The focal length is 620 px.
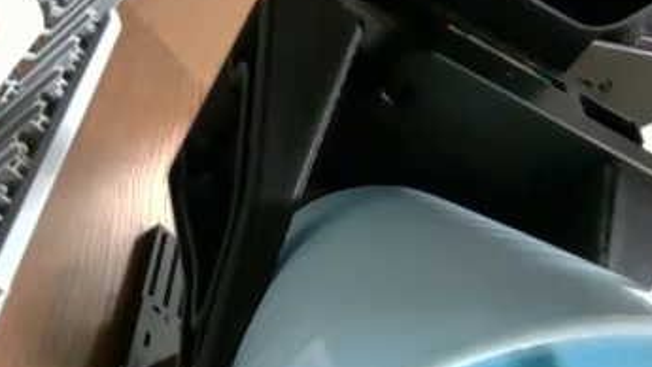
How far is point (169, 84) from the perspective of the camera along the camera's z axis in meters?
0.833

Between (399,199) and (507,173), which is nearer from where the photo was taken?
(399,199)

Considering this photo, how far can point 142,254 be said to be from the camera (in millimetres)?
611

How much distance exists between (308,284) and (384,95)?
6.1cm

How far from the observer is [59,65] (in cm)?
59.0

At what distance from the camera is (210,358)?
0.305 ft

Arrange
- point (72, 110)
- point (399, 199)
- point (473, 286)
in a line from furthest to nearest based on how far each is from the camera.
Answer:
point (72, 110) → point (399, 199) → point (473, 286)

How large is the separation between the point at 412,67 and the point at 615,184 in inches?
2.01

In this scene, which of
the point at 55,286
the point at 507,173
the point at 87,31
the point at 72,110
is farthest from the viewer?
the point at 87,31

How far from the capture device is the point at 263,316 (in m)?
0.096

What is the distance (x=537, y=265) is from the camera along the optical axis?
0.267 feet

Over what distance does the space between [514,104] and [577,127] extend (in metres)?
0.017

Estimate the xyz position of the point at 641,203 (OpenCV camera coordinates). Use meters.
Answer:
(0.067, 0.004, 0.146)

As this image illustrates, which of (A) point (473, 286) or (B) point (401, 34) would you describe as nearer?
(A) point (473, 286)

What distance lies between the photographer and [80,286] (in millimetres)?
513

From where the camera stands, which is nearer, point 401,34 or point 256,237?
point 256,237

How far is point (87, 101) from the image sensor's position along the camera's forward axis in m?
0.606

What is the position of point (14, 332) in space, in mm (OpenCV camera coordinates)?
(-236, 113, 432)

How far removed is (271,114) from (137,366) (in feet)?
1.451

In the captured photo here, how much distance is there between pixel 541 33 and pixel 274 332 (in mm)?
103

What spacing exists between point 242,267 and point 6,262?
0.390 meters

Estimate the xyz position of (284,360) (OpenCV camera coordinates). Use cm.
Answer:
(-0.6, 2.3, 8.0)

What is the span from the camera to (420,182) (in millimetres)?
151
